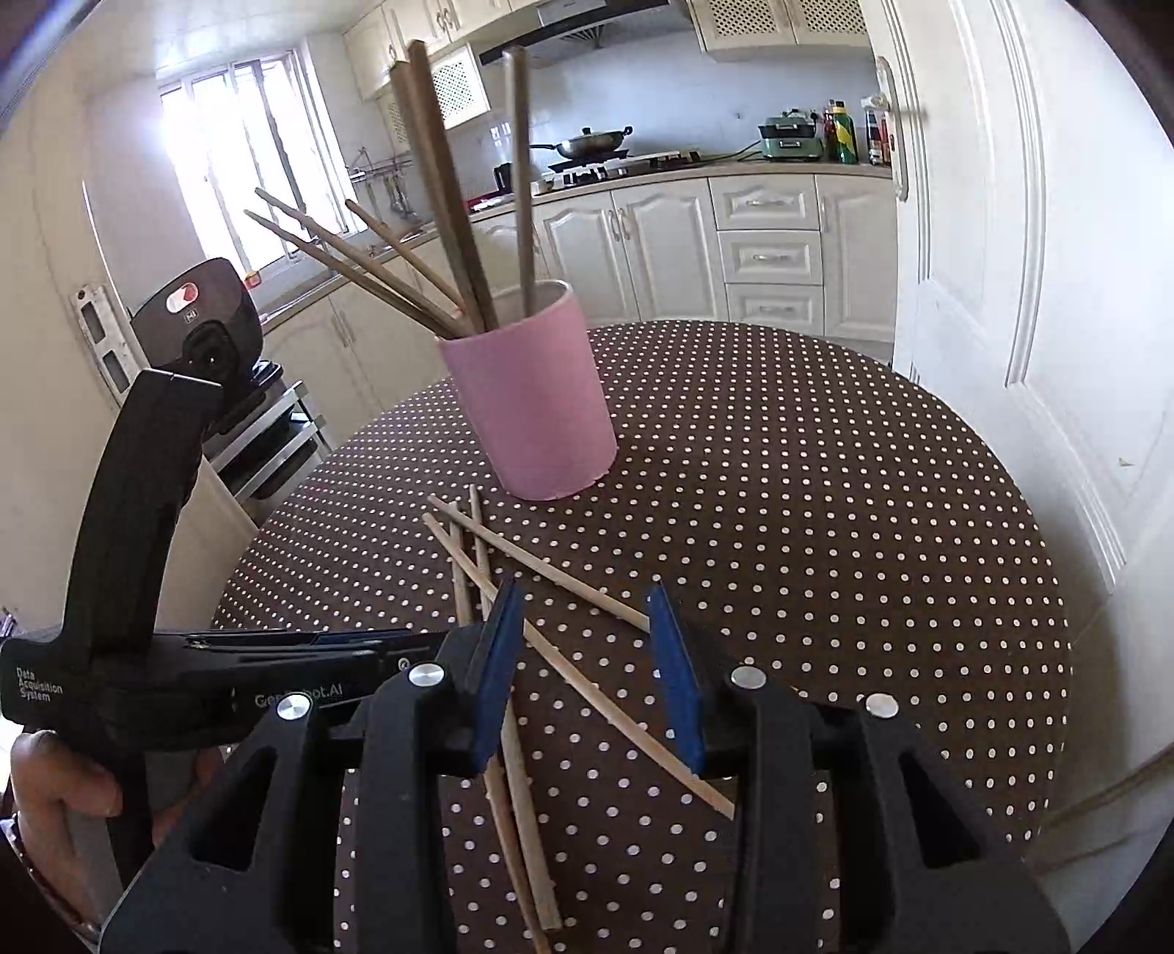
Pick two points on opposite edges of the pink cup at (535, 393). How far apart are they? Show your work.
Real size ≈ 7.5 cm
Opposite edges: (468, 419), (597, 370)
Size in pixels = √((597 - 468)² + (419 - 370)²) = 138 px
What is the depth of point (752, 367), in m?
0.33
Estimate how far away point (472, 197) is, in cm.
229.1
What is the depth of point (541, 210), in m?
1.72
